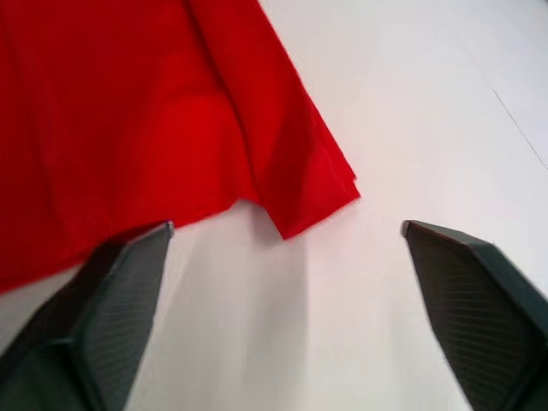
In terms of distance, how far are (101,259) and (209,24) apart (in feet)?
0.469

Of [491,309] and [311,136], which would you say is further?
[311,136]

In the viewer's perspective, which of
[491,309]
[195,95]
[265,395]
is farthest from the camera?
[195,95]

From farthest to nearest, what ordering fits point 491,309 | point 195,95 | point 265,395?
point 195,95
point 265,395
point 491,309

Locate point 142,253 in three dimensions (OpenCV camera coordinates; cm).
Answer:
(-3.0, 1.2, 7.6)

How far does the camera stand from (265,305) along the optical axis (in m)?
0.124

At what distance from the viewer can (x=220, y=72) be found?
164 mm

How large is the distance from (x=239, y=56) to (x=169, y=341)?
0.129 m

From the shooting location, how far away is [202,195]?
0.441 feet

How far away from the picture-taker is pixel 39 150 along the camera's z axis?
0.114 m

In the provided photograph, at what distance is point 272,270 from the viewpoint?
0.429 ft

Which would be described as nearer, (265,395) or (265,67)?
(265,395)

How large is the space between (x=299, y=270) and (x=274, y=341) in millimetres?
28

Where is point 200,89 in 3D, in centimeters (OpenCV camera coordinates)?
(-3.5, -5.4, 15.8)

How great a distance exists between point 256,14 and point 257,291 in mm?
139

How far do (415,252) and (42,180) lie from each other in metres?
0.120

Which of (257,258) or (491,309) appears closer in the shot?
(491,309)

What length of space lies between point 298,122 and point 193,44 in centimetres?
7.1

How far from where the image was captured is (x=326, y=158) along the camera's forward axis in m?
0.147

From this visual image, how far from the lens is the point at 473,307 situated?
67mm

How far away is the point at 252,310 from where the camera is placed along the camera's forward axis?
12.2cm

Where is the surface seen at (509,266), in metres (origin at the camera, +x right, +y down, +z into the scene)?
(0.047, 0.013, 0.066)

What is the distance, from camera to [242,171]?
0.144 metres
